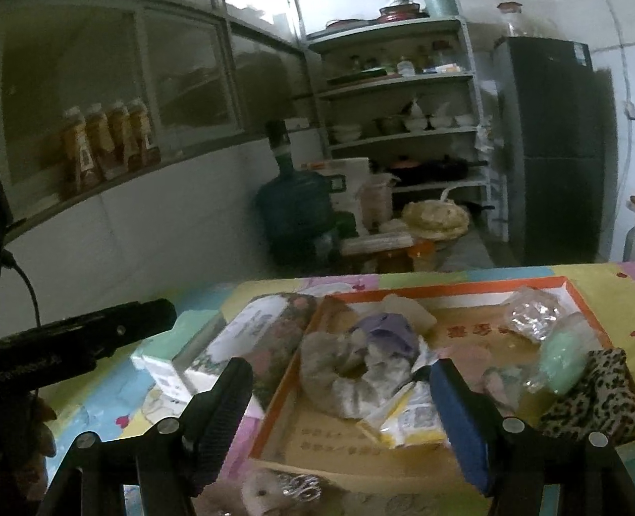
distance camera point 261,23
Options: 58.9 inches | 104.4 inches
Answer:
58.9 inches
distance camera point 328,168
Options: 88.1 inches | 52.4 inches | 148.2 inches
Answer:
52.4 inches
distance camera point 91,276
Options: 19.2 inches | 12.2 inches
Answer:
19.2 inches
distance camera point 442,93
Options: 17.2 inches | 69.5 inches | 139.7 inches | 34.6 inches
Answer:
69.5 inches
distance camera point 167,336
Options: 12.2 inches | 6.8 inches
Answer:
12.2 inches
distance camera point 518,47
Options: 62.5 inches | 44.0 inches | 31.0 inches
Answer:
44.0 inches
